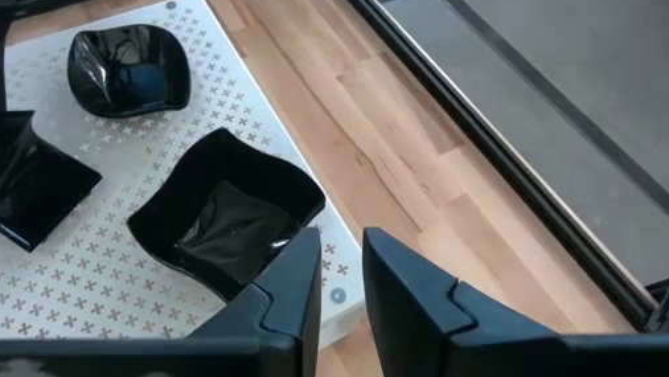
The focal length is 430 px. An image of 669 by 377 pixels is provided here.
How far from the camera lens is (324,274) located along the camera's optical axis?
0.277 meters

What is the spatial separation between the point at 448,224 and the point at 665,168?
1.602 meters

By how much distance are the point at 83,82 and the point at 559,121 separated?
1.761 meters

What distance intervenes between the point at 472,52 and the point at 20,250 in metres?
1.860

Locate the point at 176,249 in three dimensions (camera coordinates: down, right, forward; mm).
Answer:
(37, -97, 259)

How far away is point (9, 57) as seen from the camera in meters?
0.334

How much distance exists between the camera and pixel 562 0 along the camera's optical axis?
2074mm

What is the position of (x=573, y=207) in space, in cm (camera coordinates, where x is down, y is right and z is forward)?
(6.2, 81.0, 150.9)

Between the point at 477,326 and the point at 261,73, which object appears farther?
the point at 261,73

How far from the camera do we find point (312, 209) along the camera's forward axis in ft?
0.837

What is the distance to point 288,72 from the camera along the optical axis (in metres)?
0.561

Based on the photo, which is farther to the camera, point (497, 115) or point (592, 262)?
point (497, 115)

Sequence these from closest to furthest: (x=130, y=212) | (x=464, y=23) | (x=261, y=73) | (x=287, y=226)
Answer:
(x=287, y=226)
(x=130, y=212)
(x=261, y=73)
(x=464, y=23)

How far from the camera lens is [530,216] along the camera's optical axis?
0.492 meters

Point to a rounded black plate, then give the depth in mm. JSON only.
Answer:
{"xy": [127, 68], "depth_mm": 303}

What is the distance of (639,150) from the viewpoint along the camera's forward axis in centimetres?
167.2

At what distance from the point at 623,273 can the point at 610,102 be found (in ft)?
5.293

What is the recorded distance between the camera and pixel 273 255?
24.8cm
